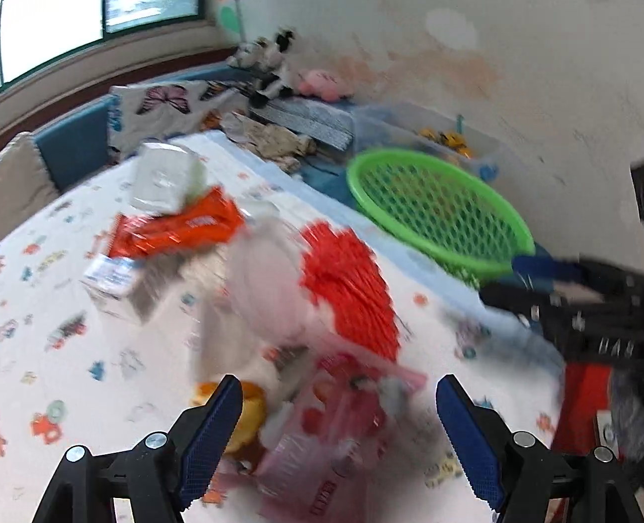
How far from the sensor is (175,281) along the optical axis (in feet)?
0.85

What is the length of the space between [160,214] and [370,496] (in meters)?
0.25

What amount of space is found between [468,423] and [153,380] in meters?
0.21

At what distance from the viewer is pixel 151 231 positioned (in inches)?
8.01

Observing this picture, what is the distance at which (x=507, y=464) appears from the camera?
0.185 ft

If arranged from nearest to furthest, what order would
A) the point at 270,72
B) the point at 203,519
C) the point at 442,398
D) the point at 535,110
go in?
the point at 442,398, the point at 203,519, the point at 535,110, the point at 270,72

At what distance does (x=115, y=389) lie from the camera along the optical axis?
7.04 inches

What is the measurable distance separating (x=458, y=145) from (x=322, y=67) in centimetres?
74.1

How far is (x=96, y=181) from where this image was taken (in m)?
0.42

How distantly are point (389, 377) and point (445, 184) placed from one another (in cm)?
41.0

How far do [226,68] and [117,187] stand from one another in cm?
108.6

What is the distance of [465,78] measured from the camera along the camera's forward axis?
2.658 feet

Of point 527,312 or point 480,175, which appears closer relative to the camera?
point 527,312

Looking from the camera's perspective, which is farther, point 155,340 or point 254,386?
point 155,340

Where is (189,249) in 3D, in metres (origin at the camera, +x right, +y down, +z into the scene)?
(-0.094, -0.011, 0.204)

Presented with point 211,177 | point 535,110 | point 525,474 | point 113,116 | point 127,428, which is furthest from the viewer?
point 113,116

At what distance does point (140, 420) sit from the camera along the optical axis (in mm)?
166

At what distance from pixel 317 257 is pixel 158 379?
14.8 cm

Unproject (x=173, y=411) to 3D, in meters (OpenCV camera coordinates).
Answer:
(-0.104, 0.099, 0.175)

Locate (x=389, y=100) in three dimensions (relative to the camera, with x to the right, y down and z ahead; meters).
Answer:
(0.250, -0.638, 1.064)

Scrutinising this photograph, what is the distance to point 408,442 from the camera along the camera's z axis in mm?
170

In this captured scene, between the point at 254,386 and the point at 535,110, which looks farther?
the point at 535,110

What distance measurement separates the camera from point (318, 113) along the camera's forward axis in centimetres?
107.9
